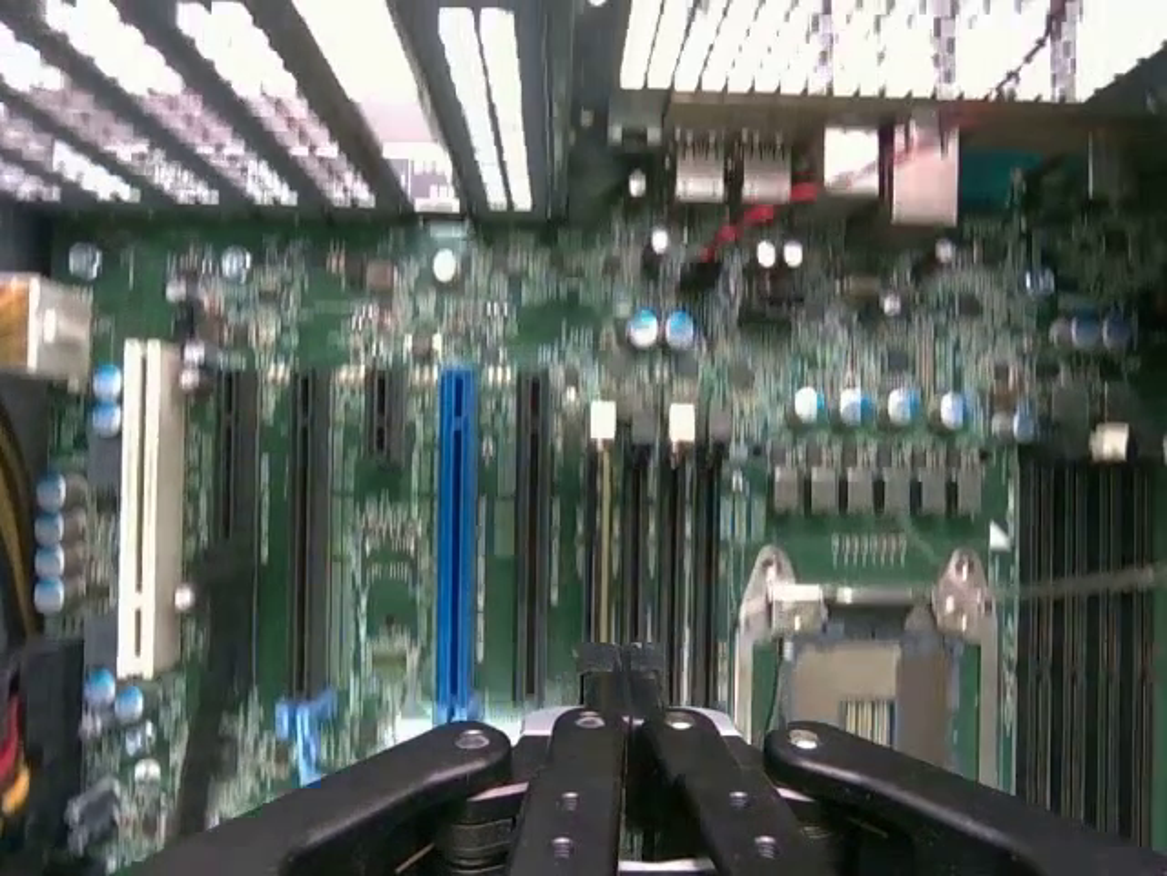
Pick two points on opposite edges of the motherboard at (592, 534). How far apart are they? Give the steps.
Physical size ≈ 30.1 cm
Endpoints: (89, 545), (1148, 522)
Size in pixels = √((1148 - 89)² + (545 - 522)²) = 1059 px
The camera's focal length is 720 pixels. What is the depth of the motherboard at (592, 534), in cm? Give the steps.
Distance = focal length × physical size / size in pixels = 720 × 30.1 / 1059 = 20.5 cm
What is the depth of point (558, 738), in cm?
10.2
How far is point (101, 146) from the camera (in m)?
0.155
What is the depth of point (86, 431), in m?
0.197
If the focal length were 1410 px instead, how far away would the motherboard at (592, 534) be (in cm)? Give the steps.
Distance = focal length × physical size / size in pixels = 1410 × 30.1 / 1059 = 40.1 cm
